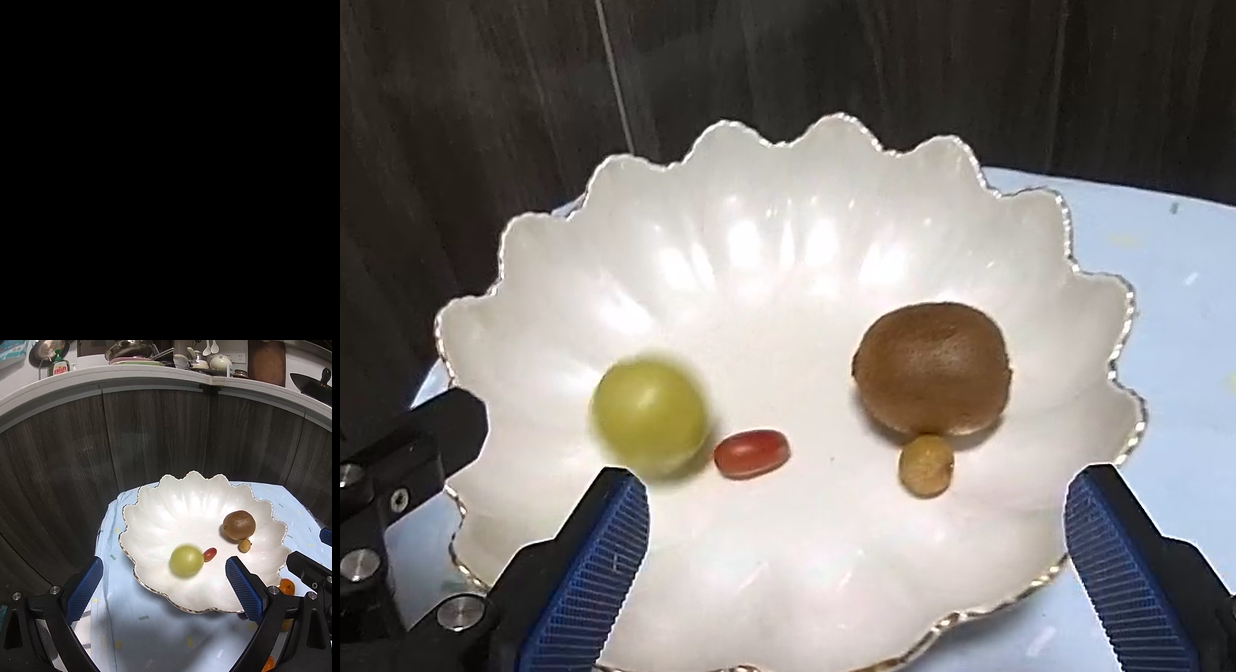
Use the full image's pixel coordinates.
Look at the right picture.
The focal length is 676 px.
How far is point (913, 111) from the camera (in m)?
0.62
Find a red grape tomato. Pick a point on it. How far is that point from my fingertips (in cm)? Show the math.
Where the fingertips would meet: at (860, 479), depth ≈ 12.9 cm
Red grape tomato: at (750, 454), depth ≈ 26.2 cm
Ahead = object depth - fingertip depth = 26.2 - 12.9 = 13.3 cm
Right of the fingertips ≈ -4.3 cm
Down from the fingertips ≈ 2.8 cm
Total distance = √(ahead² + right² + down²) = √(13.3² + (-4.3)² + 2.8²) = 14.3 cm
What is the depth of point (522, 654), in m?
0.07
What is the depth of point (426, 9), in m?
0.38
